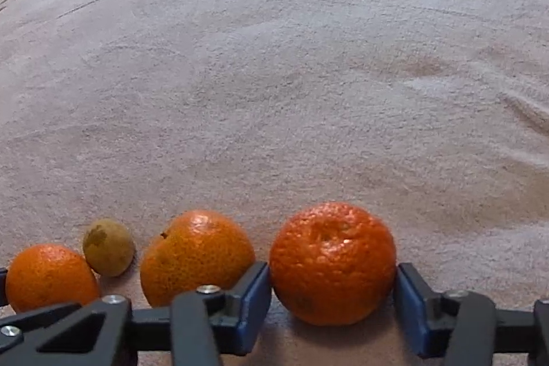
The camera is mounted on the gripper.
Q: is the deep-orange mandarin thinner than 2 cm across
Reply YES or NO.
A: NO
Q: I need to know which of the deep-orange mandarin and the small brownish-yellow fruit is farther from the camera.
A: I think the small brownish-yellow fruit.
